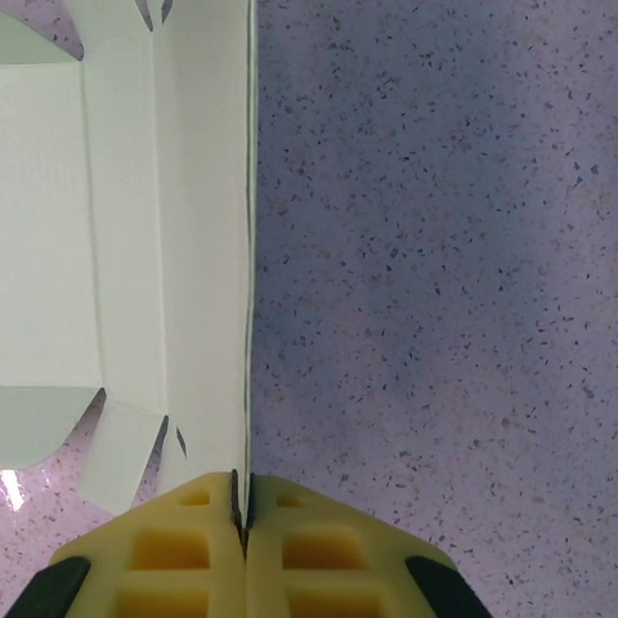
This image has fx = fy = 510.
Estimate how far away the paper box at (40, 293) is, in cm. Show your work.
Real span ≈ 17.6 cm
Edge pixels: (40, 37), (40, 458)
Span in the image = 458 - 37 = 421 px
Distance from the camera = focal length × real span / span in the image = 510 × 17.6 / 421 = 21.3 cm
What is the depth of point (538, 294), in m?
0.244
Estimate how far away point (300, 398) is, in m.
0.243
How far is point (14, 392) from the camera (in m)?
0.227
